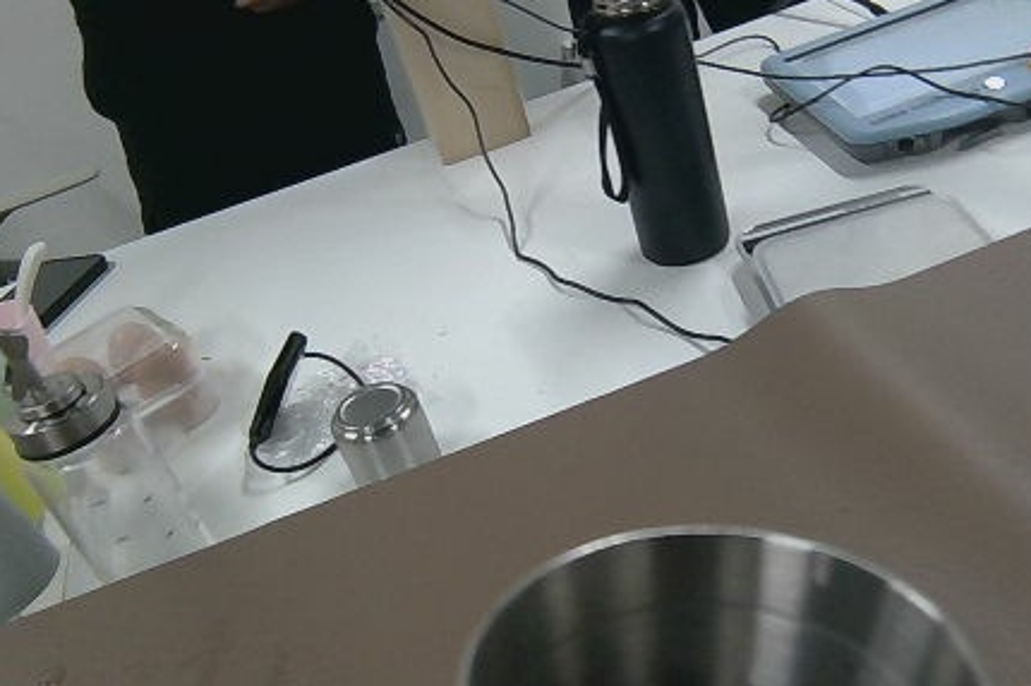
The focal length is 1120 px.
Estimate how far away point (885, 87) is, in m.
0.929
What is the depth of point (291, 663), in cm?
45.1
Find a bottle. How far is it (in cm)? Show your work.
Location: (638, 51)
Edge pixels: (602, 112), (700, 92)
Span in pixels = √((700 - 602)² + (112 - 92)²) = 100 px
Real span ≈ 7.0 cm
Depth = focal length · real span / span in pixels = 1120 · 7.0 / 100 = 78.4 cm
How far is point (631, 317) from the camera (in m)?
0.797
